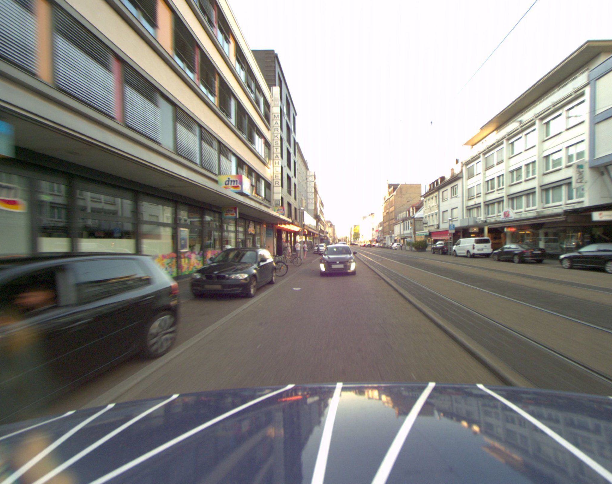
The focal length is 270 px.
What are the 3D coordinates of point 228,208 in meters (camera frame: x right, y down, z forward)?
(-3.84, -1.72, 14.59)

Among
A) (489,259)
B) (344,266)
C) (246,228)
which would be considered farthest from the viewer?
(489,259)

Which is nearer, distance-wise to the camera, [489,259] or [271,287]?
[271,287]

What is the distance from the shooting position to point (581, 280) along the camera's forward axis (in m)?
9.87

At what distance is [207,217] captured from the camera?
1415cm

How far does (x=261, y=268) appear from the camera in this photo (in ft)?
30.0

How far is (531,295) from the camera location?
22.8 ft

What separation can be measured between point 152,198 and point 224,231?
564 cm

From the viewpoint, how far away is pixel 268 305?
7.67 meters

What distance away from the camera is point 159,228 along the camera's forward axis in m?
10.6

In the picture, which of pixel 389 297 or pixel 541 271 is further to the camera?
pixel 541 271

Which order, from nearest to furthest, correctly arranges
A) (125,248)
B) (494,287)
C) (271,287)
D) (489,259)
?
(494,287) → (125,248) → (271,287) → (489,259)

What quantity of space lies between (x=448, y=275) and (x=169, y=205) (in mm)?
11837

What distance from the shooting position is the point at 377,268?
1545 cm

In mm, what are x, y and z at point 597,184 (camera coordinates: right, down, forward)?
(19249, -3818, 15772)

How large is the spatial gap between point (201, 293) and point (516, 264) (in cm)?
1996

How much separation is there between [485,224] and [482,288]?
897 inches

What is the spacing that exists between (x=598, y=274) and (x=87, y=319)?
18.2 m

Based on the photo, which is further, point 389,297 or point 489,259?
point 489,259

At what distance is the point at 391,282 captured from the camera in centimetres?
1010

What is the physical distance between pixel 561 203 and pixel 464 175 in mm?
16420

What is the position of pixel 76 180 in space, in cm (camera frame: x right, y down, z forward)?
(-544, -147, 738)

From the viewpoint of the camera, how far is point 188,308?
7620mm
